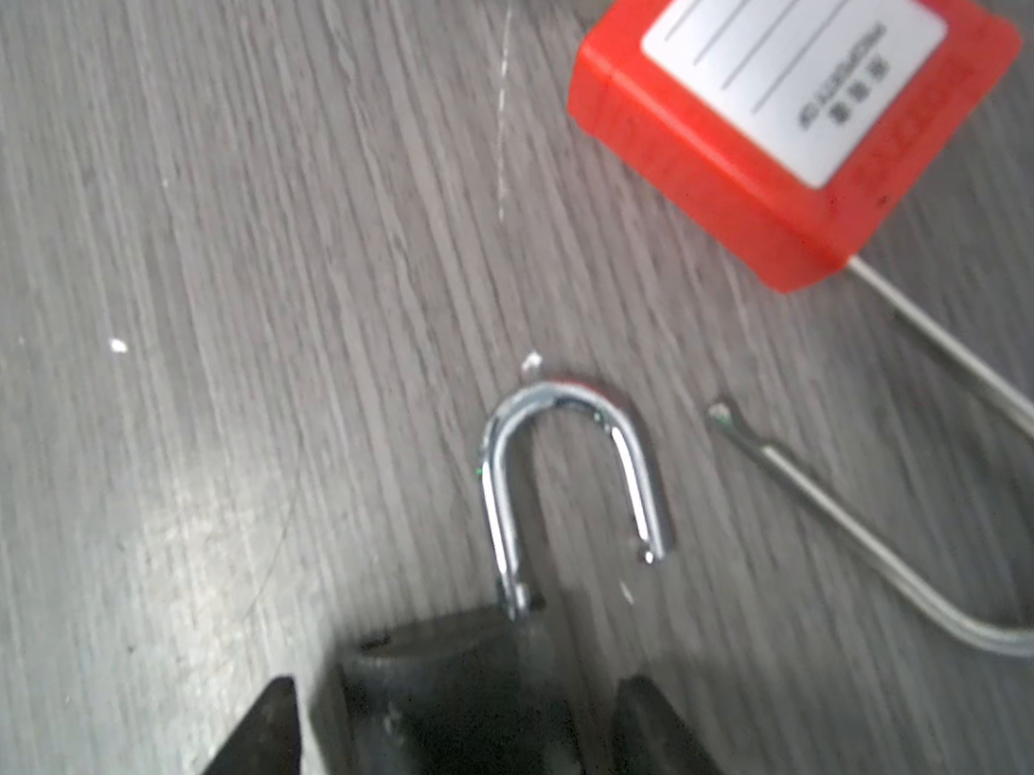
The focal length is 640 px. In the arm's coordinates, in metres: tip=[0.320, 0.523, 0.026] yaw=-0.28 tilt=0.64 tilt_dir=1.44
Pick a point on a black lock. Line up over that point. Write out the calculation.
Black lock: at (469, 770)
Going straight down, the gripper lands at: (455, 708)
Gap right in the image ≈ 0.003 m
Gap up in the image ≈ -0.005 m
Image right, in the arm's axes = (cos(yaw), sin(yaw)) = (cos(-0.28), sin(-0.28)) = (0.961, -0.276)
Image up, in the arm's axes = (-sin(yaw), cos(yaw)) = (0.276, 0.961)
Move = gap right × image right + gap up × image up = 0.003 × (0.961, -0.276) + (-0.005) × (0.276, 0.961) = (0.002, -0.006) m
Goal = tip + move = (0.320, 0.523) + (0.002, -0.006) = (0.322, 0.517) m
Distance to move = √(0.002² + (-0.006)²) = 0.006 m
Lined up already (within 0.02 m)? 0.006 < 0.02, so yes
